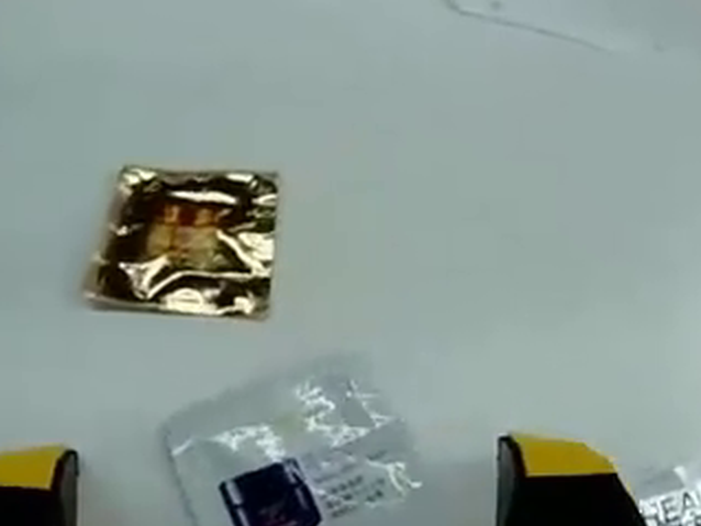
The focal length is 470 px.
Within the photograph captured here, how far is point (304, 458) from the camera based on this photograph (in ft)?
0.41

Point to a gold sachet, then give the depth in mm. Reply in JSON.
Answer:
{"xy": [187, 240], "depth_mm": 158}

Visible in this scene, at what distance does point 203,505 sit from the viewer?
11.3 centimetres

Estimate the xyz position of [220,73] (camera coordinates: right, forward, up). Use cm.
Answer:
(-6.5, 21.7, 9.7)

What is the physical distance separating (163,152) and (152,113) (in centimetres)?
2.9

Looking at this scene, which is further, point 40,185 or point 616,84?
point 616,84

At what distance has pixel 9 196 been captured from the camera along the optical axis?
15.5 centimetres

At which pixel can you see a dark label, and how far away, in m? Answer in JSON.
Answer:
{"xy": [297, 478], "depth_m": 0.122}

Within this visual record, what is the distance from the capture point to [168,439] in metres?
0.12

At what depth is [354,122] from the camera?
208 mm

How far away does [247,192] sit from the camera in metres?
0.17

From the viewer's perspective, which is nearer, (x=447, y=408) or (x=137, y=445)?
(x=137, y=445)

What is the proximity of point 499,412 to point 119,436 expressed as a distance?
118 millimetres

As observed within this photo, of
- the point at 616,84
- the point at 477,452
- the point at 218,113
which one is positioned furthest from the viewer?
the point at 616,84

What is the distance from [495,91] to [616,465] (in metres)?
0.20

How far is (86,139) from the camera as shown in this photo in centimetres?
17.9

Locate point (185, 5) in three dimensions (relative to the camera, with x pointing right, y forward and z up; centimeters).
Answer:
(-10.3, 25.6, 16.8)

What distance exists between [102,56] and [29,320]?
6.51 inches

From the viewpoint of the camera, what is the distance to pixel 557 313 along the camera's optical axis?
0.17 m
